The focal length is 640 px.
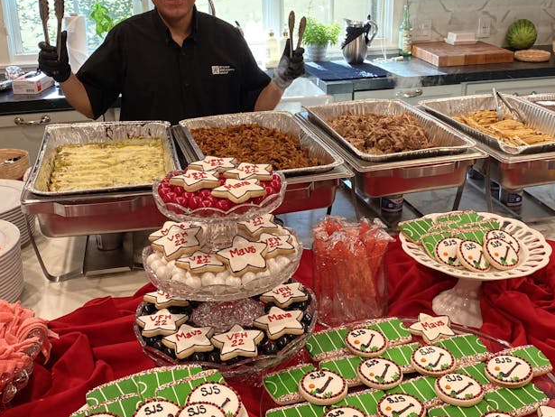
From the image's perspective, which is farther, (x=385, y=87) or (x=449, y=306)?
(x=385, y=87)

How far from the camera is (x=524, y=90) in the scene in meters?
3.89

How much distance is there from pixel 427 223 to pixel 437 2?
10.6 feet

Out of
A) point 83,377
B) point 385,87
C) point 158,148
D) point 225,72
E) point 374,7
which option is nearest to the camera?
point 83,377

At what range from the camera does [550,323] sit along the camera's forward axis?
142 cm

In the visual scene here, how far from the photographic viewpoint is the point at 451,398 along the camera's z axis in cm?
117

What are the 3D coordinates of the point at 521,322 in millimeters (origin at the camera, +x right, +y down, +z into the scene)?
(565, 264, 1463)

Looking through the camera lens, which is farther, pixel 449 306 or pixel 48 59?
pixel 48 59

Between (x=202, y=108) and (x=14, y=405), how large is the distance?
5.57 feet

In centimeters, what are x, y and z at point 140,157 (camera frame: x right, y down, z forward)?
(-44, -16, 206)

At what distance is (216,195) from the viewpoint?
117 cm

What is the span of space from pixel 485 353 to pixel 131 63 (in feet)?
6.39

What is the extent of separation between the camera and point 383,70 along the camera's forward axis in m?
3.84

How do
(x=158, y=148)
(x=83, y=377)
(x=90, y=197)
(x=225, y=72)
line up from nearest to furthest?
1. (x=83, y=377)
2. (x=90, y=197)
3. (x=158, y=148)
4. (x=225, y=72)

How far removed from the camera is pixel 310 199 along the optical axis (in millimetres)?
1875

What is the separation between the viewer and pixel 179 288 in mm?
1188

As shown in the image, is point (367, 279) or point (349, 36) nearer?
point (367, 279)

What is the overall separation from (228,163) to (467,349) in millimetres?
622

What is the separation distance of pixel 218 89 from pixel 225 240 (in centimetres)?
164

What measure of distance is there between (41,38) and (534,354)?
3.81 metres

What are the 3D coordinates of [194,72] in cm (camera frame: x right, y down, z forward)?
(-35, -58, 273)

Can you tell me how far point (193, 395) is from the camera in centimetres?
108

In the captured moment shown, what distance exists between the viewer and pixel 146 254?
1338mm
